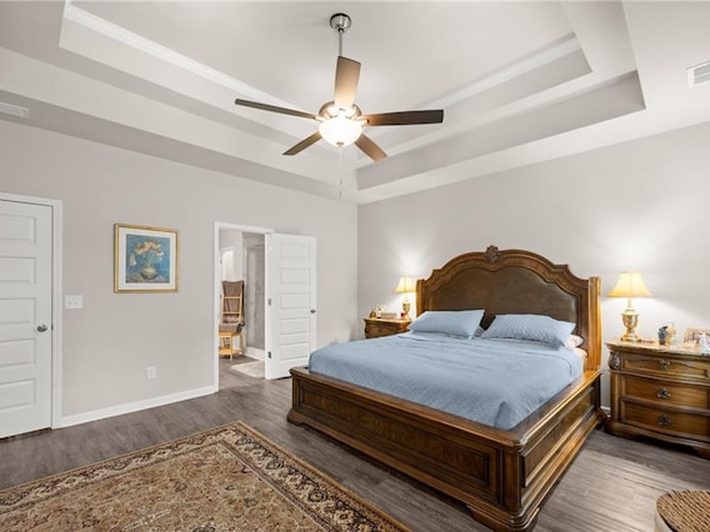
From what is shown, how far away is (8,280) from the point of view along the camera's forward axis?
3.13 metres

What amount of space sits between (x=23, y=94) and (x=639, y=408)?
5.53 metres

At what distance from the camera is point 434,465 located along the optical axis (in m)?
2.35

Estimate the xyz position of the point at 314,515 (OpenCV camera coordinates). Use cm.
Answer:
(-23, 142, 210)

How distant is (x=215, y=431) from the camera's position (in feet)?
10.6

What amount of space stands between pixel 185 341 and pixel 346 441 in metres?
2.39

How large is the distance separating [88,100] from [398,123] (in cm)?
258

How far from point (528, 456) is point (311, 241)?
13.2ft

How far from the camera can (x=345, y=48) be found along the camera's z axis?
2.96 metres

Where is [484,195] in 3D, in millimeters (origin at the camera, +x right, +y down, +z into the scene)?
(1639, -895, 4700)

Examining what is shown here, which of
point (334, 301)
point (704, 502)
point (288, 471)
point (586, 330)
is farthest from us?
point (334, 301)

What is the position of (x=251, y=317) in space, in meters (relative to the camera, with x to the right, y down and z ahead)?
(-1.93, 0.97, 6.85)

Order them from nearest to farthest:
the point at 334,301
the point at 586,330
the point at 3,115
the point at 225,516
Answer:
the point at 225,516 < the point at 3,115 < the point at 586,330 < the point at 334,301

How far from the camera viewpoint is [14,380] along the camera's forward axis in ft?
10.3

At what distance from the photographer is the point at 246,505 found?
7.20ft

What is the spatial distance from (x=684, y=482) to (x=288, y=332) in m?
4.19

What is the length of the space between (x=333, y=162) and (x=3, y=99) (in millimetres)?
3351

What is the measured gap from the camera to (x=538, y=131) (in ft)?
11.9

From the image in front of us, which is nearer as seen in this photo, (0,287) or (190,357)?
(0,287)

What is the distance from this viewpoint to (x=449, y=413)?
7.76 ft

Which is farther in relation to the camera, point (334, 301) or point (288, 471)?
point (334, 301)

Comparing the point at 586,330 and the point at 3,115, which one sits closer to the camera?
the point at 3,115

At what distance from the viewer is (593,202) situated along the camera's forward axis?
152 inches
